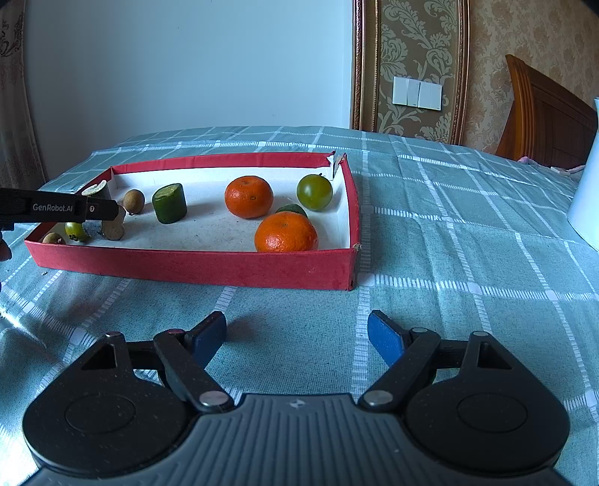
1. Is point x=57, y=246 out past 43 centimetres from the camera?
nope
